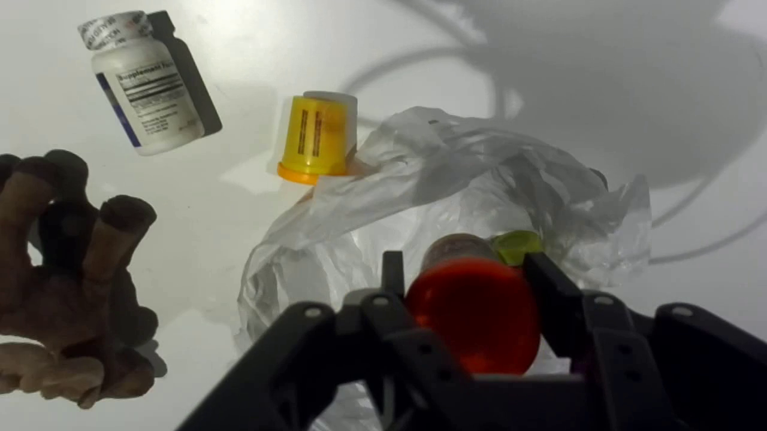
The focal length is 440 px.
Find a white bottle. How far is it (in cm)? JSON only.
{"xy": [147, 89], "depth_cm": 27.0}
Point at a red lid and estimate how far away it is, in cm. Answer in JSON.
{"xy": [479, 318], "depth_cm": 14.2}
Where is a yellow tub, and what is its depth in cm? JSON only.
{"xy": [315, 134], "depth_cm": 29.0}
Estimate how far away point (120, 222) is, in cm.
33.2
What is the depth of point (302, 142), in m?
0.292
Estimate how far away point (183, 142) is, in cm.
28.9
